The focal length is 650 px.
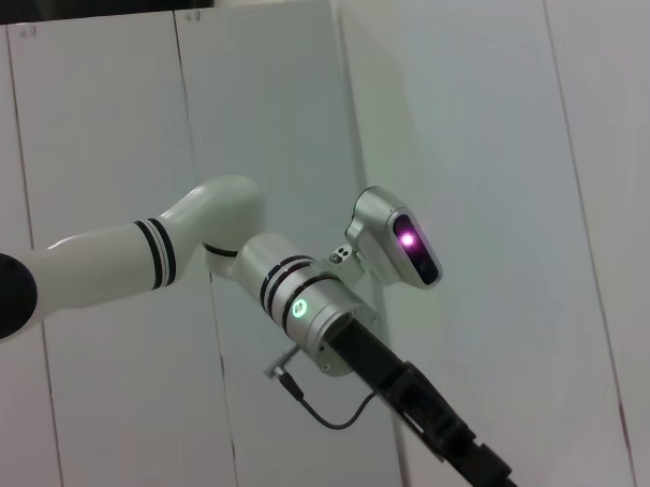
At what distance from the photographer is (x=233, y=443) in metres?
1.315

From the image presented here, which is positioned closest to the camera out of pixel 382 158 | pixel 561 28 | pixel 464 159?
pixel 561 28

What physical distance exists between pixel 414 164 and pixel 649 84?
0.545 m

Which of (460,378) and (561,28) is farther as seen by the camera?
(460,378)

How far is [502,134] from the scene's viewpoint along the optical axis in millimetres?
833

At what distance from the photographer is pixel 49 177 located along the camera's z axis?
4.395 feet

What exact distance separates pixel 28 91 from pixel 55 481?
2.577 feet

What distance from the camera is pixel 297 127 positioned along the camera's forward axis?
4.723 feet

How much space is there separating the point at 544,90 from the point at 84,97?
99.9 centimetres

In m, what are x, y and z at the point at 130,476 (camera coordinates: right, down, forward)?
(-0.383, 0.460, 1.293)

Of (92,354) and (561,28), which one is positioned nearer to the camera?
(561,28)

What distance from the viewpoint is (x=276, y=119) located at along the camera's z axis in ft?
4.708

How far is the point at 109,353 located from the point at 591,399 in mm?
936

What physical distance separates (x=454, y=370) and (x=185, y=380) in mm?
566

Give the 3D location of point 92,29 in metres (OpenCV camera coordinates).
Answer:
(-0.500, -0.462, 1.424)

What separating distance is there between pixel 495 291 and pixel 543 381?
14.2 centimetres

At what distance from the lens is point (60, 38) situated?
1407mm

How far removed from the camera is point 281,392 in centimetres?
134.6

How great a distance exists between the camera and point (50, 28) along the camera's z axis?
4.631 ft

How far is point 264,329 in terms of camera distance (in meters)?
1.361

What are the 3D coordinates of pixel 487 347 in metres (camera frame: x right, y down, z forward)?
(0.235, 0.150, 0.938)

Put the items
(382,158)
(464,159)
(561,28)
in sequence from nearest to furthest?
(561,28) < (464,159) < (382,158)

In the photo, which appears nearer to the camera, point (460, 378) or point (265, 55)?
point (460, 378)
